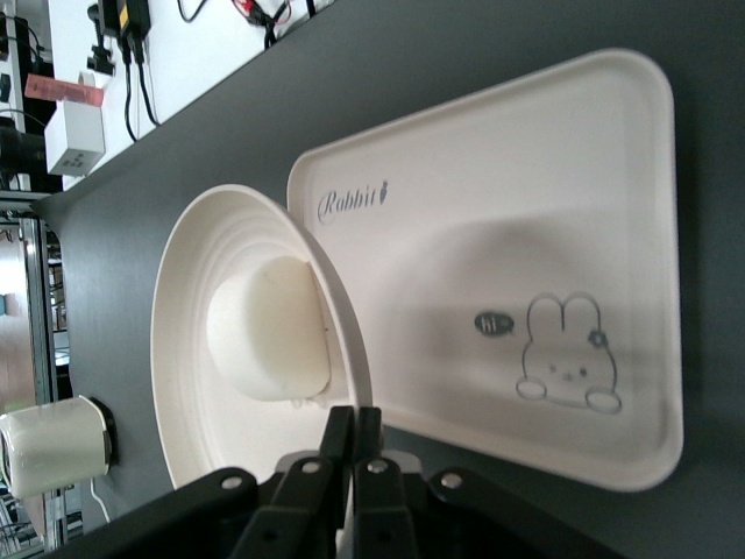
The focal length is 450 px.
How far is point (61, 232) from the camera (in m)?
1.11
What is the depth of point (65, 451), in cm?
84.8
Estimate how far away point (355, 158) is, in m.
0.36
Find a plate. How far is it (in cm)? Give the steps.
Pixel: (495, 230)
Endpoints: (478, 93), (489, 454)
Size in pixels = √((489 − 478)² + (454 − 93)²) = 361 px
Physical size ≈ 22.6 cm
Distance = focal length × physical size ÷ size in pixels = 450 × 22.6 ÷ 361 = 28.2 cm
